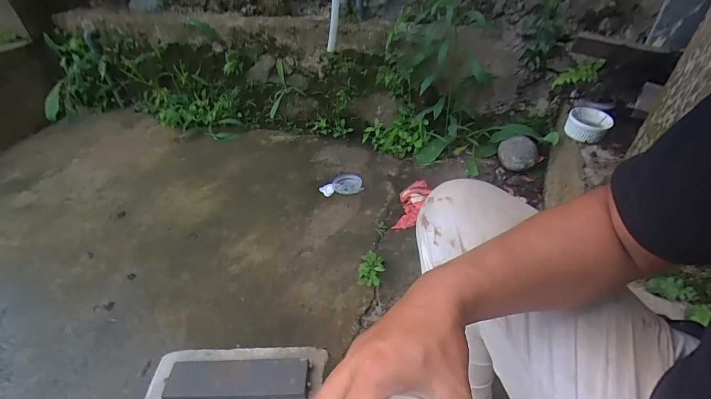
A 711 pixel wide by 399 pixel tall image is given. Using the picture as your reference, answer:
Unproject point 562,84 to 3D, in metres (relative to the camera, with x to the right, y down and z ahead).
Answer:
(0.605, -0.337, 1.021)

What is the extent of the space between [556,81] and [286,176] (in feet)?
2.851

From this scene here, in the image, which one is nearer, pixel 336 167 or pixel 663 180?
pixel 663 180

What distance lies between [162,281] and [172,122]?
719 millimetres

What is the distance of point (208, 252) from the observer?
0.920 meters

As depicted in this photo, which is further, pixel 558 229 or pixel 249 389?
pixel 249 389

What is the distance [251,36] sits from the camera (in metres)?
1.189

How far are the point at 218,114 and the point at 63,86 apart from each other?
0.648m

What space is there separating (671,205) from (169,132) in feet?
4.797

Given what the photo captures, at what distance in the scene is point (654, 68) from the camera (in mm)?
759

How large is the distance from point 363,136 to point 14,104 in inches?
51.65

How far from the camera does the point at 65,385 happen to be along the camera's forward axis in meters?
0.704

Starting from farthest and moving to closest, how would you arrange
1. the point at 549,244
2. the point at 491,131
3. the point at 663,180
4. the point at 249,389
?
1. the point at 491,131
2. the point at 249,389
3. the point at 549,244
4. the point at 663,180

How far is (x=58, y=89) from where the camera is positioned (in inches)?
53.54

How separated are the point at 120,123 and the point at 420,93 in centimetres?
122.0

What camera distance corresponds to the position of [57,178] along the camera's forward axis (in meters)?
1.215

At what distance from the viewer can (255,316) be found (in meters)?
0.791

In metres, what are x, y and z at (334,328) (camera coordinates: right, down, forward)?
(-0.046, 0.285, 0.771)

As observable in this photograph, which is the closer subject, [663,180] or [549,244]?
[663,180]

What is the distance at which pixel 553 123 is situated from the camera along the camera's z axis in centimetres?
108.2

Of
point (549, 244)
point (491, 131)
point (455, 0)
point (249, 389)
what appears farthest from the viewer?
point (491, 131)

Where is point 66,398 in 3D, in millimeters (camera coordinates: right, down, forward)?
(-566, 390, 686)

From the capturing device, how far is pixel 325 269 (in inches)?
34.42
